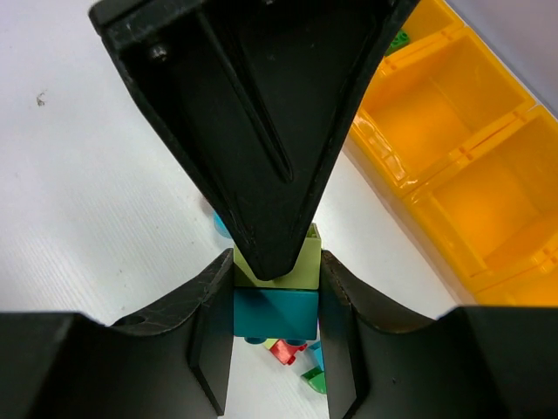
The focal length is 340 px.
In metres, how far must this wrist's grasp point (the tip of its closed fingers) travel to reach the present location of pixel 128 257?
0.24

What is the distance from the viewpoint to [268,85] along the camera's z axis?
0.290 feet

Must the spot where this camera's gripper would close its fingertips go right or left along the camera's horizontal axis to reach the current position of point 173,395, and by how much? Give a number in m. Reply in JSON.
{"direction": "left", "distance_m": 0.019}

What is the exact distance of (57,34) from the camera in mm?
405

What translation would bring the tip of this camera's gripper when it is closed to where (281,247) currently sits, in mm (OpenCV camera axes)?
(2, -8, -39)

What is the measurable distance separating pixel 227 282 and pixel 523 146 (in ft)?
1.41

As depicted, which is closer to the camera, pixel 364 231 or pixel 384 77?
pixel 384 77

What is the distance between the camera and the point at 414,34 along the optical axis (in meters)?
0.44

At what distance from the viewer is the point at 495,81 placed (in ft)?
1.26

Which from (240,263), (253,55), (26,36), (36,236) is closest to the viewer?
(253,55)

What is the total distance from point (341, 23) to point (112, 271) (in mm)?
323

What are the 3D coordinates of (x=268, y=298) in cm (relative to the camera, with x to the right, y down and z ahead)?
(-0.3, 3.3, 12.6)

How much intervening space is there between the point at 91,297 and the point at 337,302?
308mm

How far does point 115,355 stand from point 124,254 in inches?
12.60

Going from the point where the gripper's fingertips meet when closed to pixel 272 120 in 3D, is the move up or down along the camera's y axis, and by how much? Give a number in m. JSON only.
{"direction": "up", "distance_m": 0.044}

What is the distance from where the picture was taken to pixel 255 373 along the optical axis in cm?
32.1

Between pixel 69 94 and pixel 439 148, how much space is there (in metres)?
0.44

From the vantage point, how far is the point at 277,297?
0.411ft

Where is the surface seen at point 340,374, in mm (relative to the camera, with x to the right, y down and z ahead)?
(16, 40, 83)

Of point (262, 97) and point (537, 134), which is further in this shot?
point (537, 134)

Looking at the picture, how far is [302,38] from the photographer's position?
83 mm

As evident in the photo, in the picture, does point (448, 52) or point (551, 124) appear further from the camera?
point (448, 52)

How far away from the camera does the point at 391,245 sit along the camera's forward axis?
37.9 centimetres

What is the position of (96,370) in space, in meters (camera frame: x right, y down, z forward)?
(-0.022, 0.020, 0.042)

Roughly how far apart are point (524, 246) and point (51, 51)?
22.14 inches

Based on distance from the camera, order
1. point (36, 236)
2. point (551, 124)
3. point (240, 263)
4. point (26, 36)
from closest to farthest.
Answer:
point (240, 263) → point (36, 236) → point (551, 124) → point (26, 36)

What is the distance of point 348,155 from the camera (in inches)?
16.00
